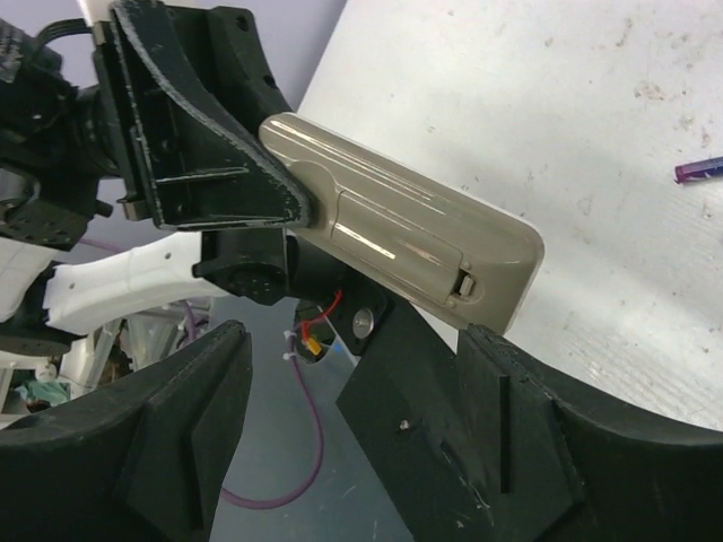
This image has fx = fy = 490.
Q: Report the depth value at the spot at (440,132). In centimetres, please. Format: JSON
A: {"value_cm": 45.6}
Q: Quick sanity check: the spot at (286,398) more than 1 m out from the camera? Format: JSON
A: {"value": false}
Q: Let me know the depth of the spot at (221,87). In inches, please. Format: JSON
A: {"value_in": 9.6}
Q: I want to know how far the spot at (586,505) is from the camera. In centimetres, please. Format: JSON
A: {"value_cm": 6.6}
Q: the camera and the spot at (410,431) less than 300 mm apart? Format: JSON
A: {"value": false}
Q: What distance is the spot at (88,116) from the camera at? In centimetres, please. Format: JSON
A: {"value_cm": 26.4}
